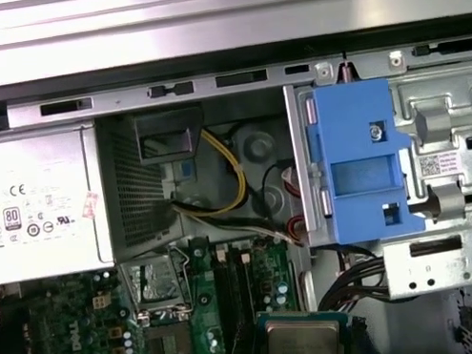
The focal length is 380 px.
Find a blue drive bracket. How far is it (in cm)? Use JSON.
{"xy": [356, 143], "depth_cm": 19.3}
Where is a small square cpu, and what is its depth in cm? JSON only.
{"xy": [303, 353], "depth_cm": 14.9}
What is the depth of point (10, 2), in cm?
18.6
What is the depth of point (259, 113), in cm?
32.0
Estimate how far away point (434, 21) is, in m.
0.19
